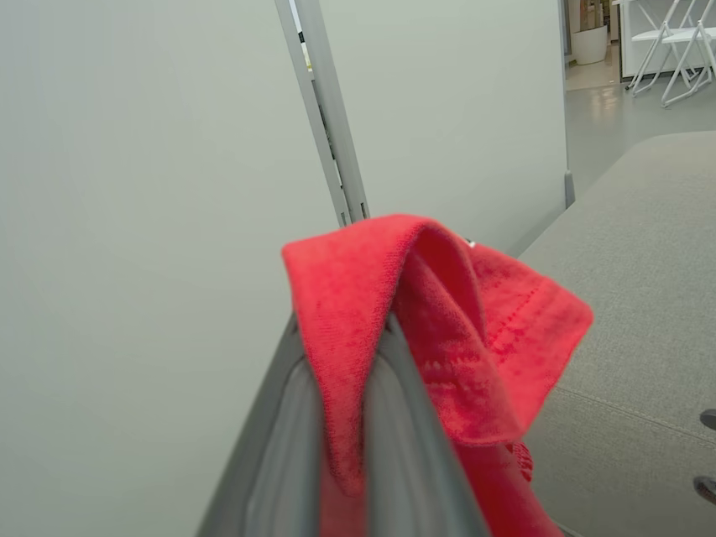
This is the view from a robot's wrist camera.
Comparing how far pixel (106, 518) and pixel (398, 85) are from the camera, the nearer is pixel (106, 518).
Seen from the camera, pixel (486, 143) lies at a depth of one thousand eighty-eight millimetres.
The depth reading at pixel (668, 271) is six hundred eighteen millimetres.
